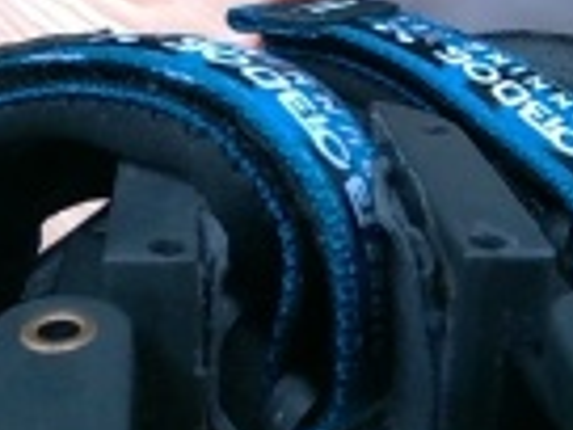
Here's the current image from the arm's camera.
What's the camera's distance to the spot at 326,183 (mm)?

94 millimeters or so.

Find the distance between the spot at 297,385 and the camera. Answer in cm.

About 9.6 centimeters.

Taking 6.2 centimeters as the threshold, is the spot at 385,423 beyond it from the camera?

yes

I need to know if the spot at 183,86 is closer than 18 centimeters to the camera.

yes

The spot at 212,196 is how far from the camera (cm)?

9.6 centimeters from the camera.

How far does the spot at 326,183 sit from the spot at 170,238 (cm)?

My estimate is 2.0 centimeters.

